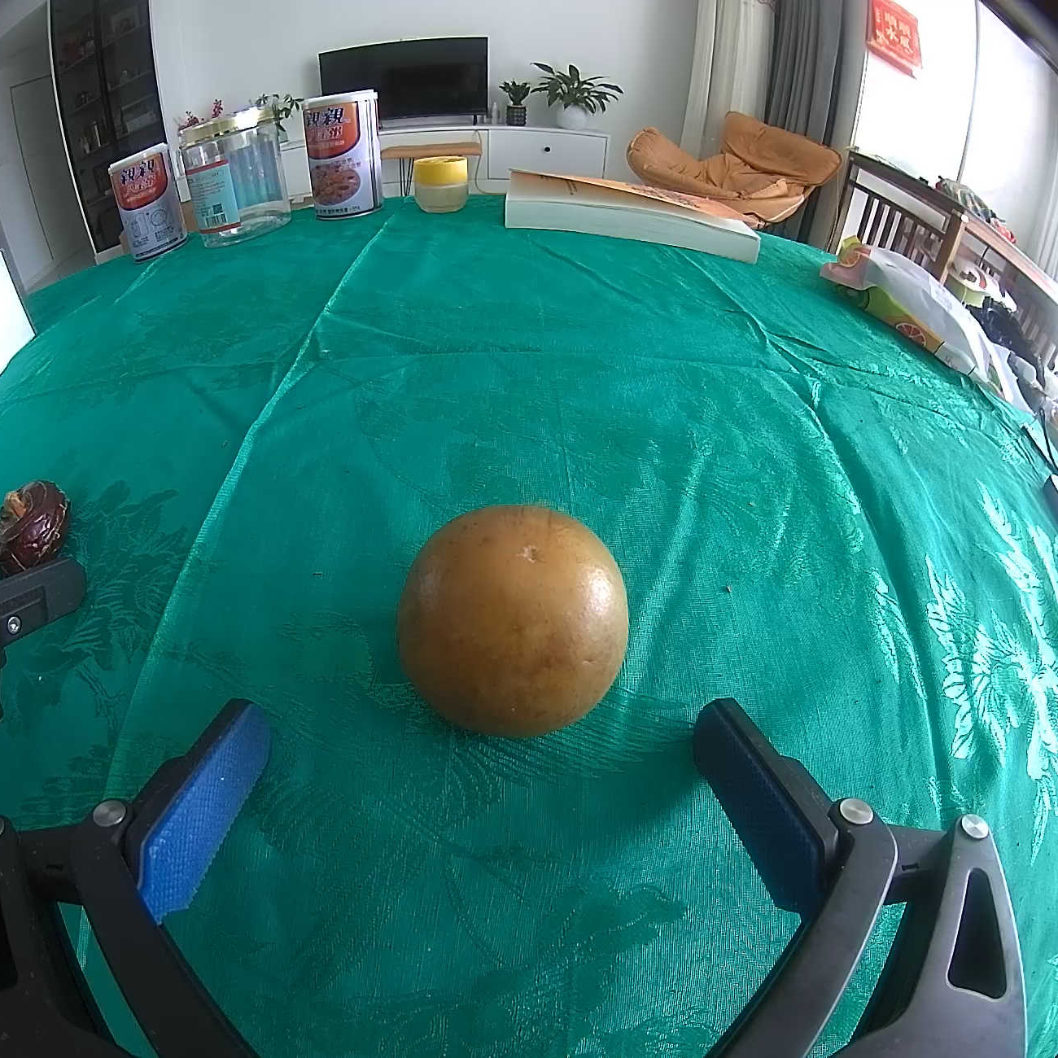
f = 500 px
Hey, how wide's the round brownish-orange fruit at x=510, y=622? roughly 4.4cm
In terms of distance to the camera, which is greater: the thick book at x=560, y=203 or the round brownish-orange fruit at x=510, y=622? I think the thick book.
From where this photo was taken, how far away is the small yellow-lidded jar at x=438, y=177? It's roughly 32.3cm from the lens.
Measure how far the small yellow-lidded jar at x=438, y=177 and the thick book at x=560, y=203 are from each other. About 10.9cm apart.
